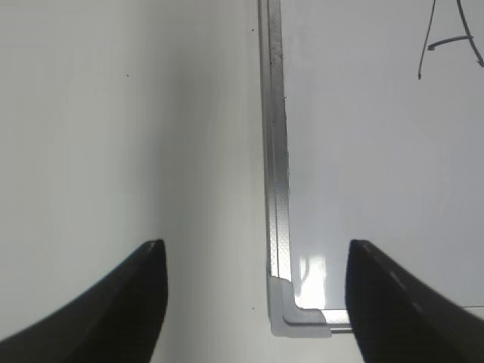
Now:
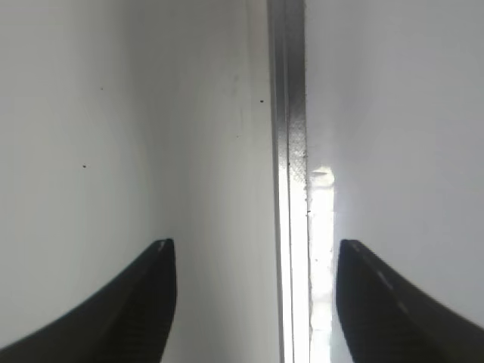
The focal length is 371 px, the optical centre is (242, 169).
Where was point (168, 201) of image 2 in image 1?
[188, 96]
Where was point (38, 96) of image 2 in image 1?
[109, 27]
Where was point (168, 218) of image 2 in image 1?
[187, 109]
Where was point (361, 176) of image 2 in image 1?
[319, 76]
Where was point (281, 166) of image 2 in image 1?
[266, 70]
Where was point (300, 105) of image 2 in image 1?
[278, 31]
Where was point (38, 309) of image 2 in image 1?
[83, 181]
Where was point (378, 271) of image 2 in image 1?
on the gripper
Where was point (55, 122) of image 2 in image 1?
[117, 43]
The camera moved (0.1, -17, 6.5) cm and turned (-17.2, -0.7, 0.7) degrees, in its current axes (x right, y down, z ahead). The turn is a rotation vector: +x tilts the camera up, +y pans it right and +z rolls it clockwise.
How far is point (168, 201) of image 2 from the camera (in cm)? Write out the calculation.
Same point in image 1: (188, 96)
Lens distortion: small
Without the rotation = (188, 96) rotated by (17.2, 0.7, -0.7) degrees = (185, -30)
Shift in y = -30 - 201 = -231 px
Pixels from centre = -30 - 169 = -199 px
Depth = (focal length * move down - pixels from centre * move ahead) / shift = (371 * (-17) - (-199) * 6.5) / (-231) = (-6307 - (-1293.5)) / (-231) = -5013.5 / (-231) = 21.7 cm
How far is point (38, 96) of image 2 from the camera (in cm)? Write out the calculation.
Same point in image 1: (109, 27)
Lens distortion: small
Without the rotation = (109, 27) rotated by (17.2, 0.7, -0.7) degrees = (87, -119)
Shift in y = -119 - 96 = -215 px
Pixels from centre = -119 - 169 = -288 px
Depth = (focal length * move down - pixels from centre * move ahead) / shift = (371 * (-17) - (-288) * 6.5) / (-215) = (-6307 - (-1872)) / (-215) = -4435 / (-215) = 20.6 cm
